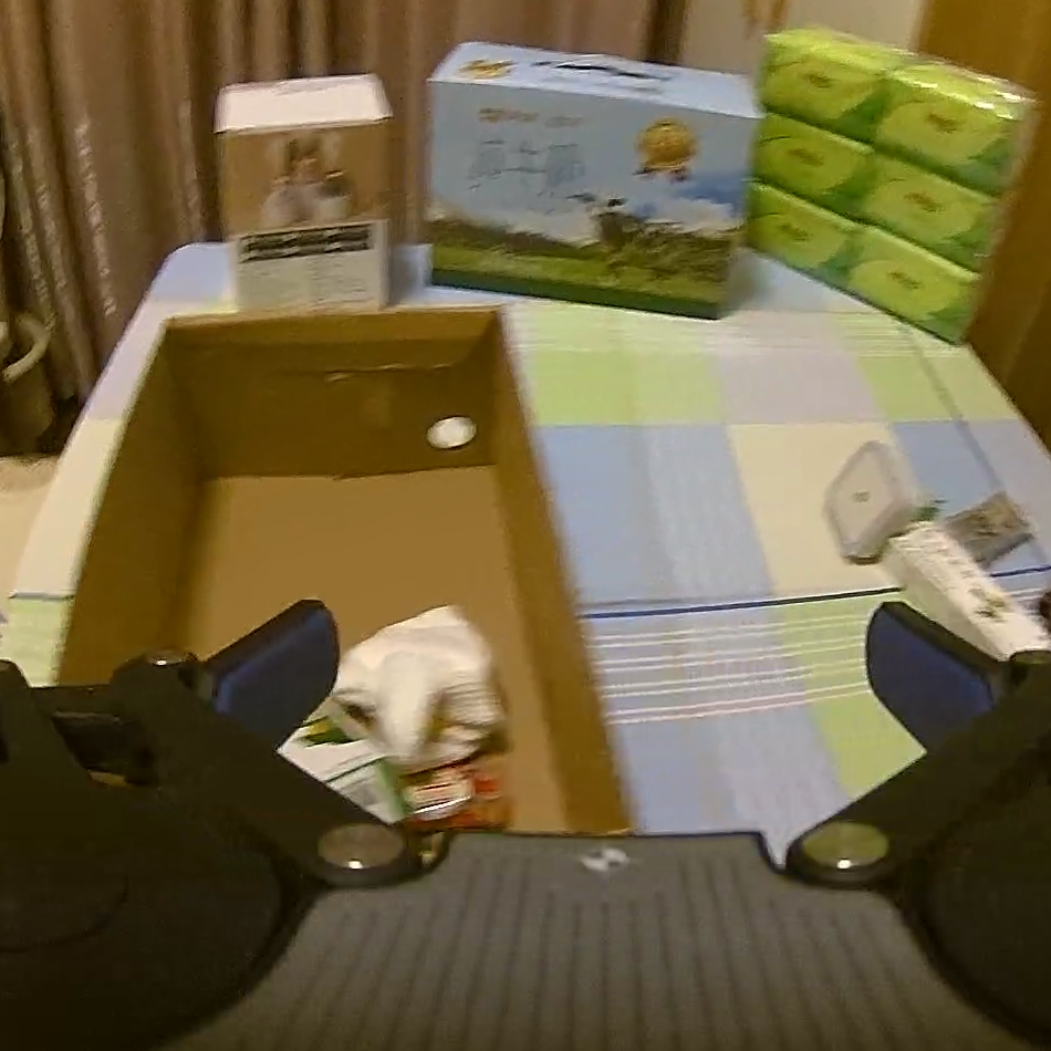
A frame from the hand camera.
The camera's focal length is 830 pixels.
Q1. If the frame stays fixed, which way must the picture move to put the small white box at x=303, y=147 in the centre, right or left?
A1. right

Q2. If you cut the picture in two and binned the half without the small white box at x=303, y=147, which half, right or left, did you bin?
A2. right

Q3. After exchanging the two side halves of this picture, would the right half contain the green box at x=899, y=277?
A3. no

